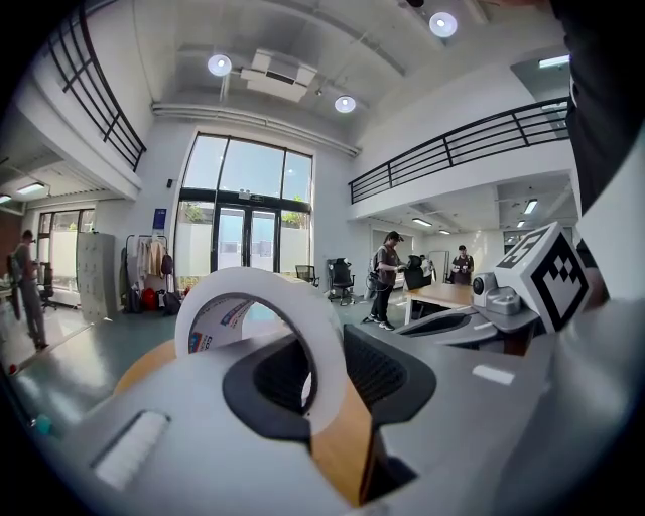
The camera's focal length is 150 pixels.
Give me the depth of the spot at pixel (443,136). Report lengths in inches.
86.8 in.
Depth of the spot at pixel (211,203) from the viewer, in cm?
316.8 cm.
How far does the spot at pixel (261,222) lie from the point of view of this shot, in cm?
383.6 cm.
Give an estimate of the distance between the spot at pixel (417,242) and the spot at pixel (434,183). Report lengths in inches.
165.3 in.
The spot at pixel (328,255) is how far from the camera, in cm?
442.8 cm.
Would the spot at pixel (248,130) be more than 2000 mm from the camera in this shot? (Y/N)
Y.
